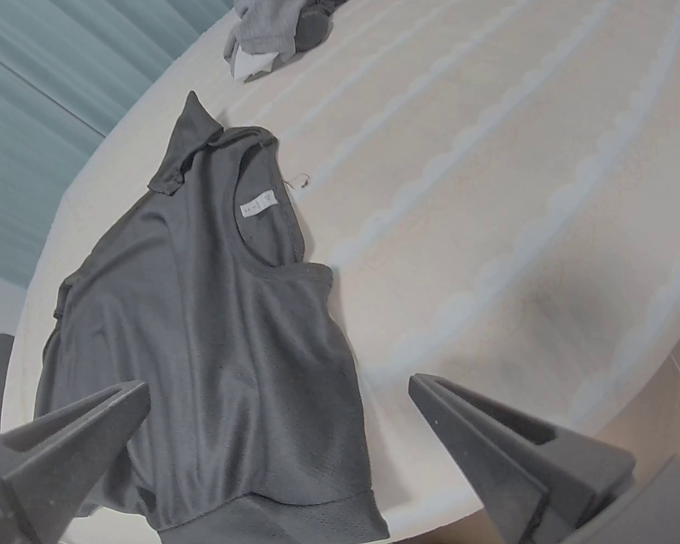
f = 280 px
<question>Give me the depth of pixel [416, 354].</question>
<answer>approximately 147mm</answer>
<question>What is the Euclidean distance between pixel [168, 403] and pixel [416, 354]?</question>
<answer>approximately 190mm</answer>
<question>depth of pixel [266, 163] relative to pixel [168, 403], how much more</question>
<answer>approximately 64mm</answer>
<question>What's the distance to pixel [79, 238] from the camera position?</question>
<answer>approximately 481mm</answer>
<question>Let me check the distance from pixel [195, 21] to pixel [79, 238].</question>
<answer>approximately 1263mm</answer>
<question>Does pixel [68, 231] fall at a range of less than 1300mm from the camera?</question>
<answer>yes</answer>
